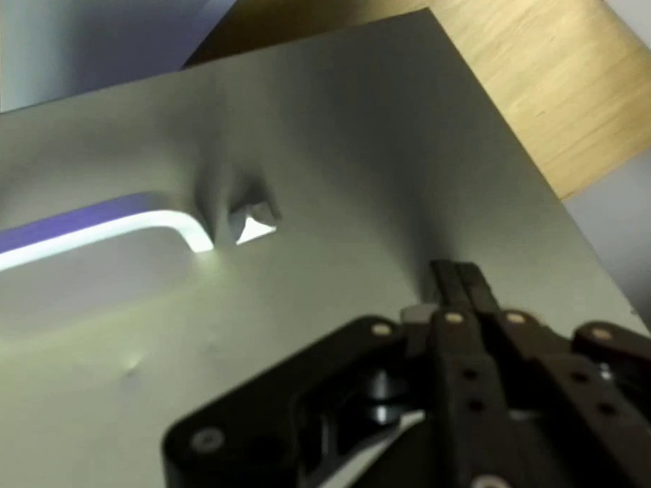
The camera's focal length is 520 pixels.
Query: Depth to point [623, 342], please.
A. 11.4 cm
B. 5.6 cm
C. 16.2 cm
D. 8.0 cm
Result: A
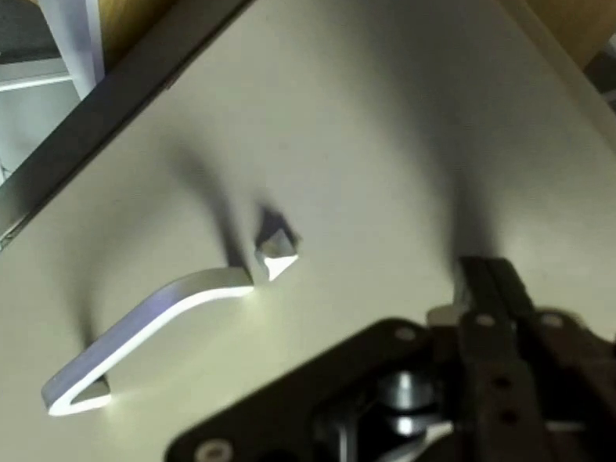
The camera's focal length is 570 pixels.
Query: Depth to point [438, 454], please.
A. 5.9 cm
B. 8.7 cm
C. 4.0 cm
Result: B
